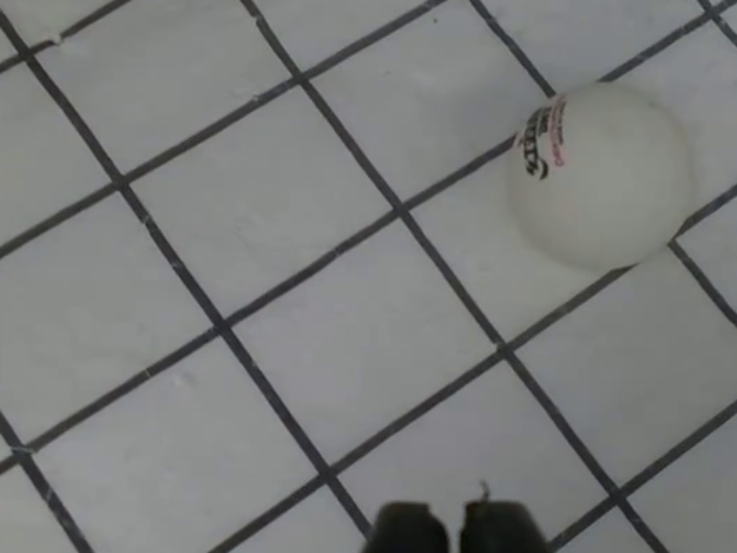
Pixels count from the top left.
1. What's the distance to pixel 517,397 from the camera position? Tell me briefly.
The distance from the camera to pixel 517,397 is 0.270 m.
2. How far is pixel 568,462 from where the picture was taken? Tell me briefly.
From the lens, pixel 568,462 is about 0.266 m away.
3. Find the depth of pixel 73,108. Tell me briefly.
Measured from the camera, pixel 73,108 is 0.286 m away.
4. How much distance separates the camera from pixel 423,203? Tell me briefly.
From the viewpoint of this photo, pixel 423,203 is 0.284 m away.
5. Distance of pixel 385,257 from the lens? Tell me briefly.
In camera coordinates, pixel 385,257 has a depth of 0.279 m.
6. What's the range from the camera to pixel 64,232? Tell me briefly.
From the lens, pixel 64,232 is about 0.276 m away.
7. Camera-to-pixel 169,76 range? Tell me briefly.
The distance between the lens and pixel 169,76 is 0.290 m.
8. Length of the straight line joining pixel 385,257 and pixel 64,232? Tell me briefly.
The actual distance between pixel 385,257 and pixel 64,232 is close to 0.070 m.
